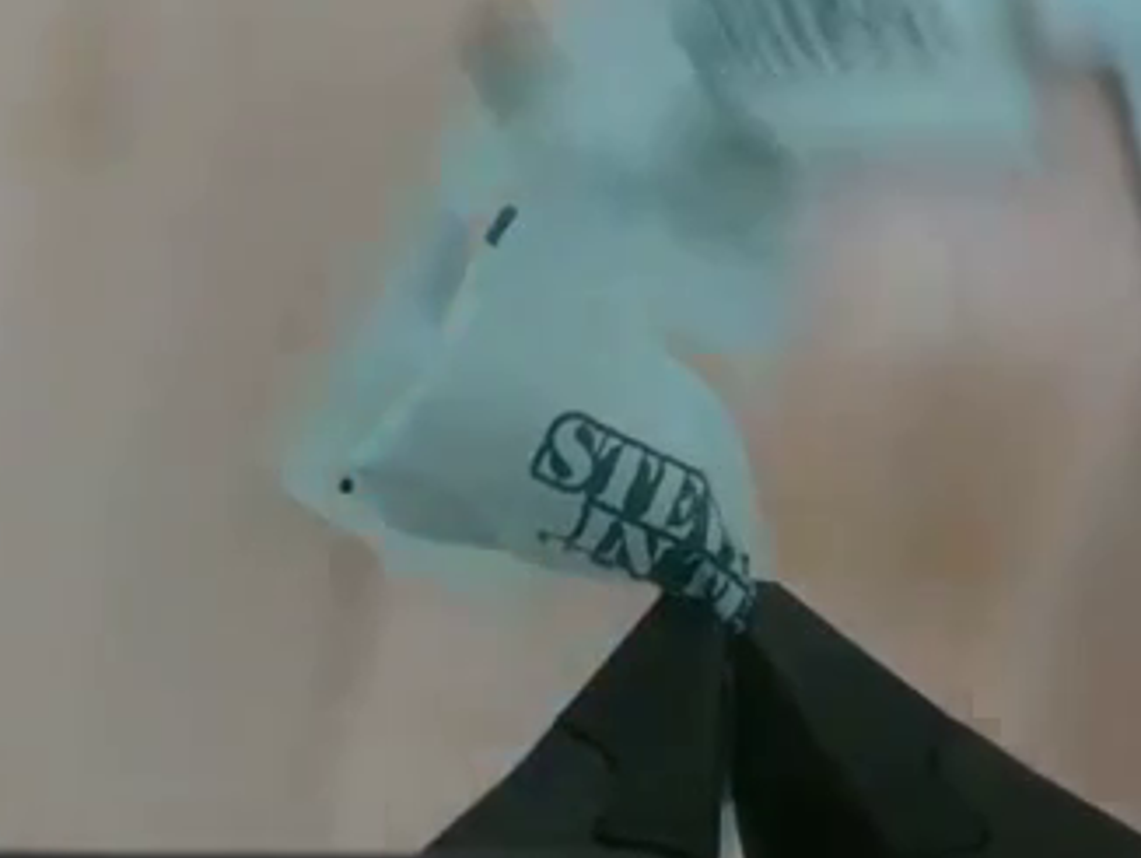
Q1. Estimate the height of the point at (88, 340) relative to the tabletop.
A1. Relative to the tabletop, the height of the point at (88, 340) is 0.0 cm.

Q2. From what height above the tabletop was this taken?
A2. The lens's height over the tabletop is 14.2 cm.

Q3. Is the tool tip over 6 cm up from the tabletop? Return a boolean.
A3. False

